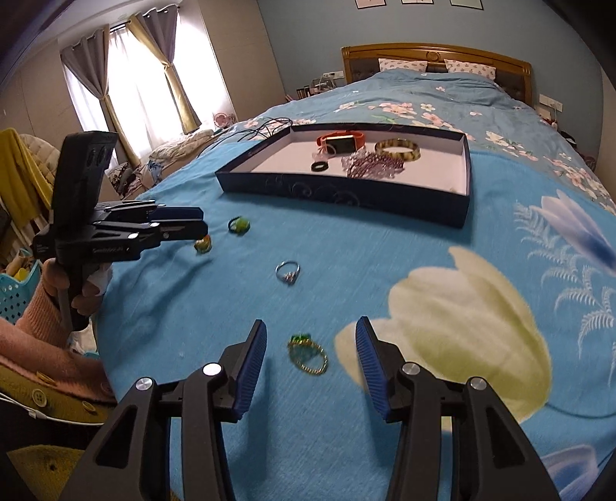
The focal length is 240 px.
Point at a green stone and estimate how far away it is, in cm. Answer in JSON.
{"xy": [308, 353], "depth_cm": 12.9}
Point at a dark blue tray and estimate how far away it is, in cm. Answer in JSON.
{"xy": [346, 200], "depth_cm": 21.1}
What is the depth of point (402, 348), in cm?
11.7
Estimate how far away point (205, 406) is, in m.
0.057
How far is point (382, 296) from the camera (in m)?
0.144
